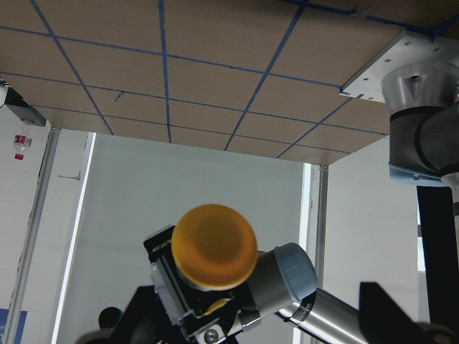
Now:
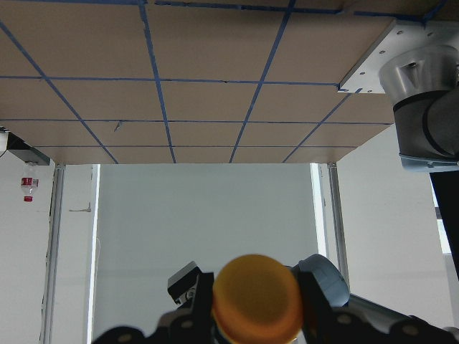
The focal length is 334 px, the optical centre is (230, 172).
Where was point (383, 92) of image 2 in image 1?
[383, 100]
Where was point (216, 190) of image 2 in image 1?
[207, 177]
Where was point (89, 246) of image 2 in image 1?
[73, 214]
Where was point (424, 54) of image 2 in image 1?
[428, 69]
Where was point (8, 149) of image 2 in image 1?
[5, 104]
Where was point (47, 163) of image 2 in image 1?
[43, 124]
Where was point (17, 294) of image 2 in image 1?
out of view
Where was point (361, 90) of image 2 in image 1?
[362, 96]
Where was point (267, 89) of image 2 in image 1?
[271, 82]
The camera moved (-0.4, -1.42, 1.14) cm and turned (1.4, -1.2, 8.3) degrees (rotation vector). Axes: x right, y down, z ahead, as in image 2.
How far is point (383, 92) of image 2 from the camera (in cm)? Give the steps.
In image 1: (383, 100)
Lens distortion: small
Corrected for the turn = (383, 100) rotated by (-1.4, 1.2, -8.3) degrees = (379, 86)
Parallax in y = 86 - 92 = -6 px, too small to triangulate
Depth by eye: about 83.1 cm
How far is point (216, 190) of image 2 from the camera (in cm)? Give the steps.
In image 1: (207, 177)
Lens distortion: small
Corrected for the turn = (207, 177) rotated by (-1.4, 1.2, -8.3) degrees = (216, 188)
Parallax in y = 188 - 190 = -2 px, too small to triangulate
Depth by eye: about 257.6 cm
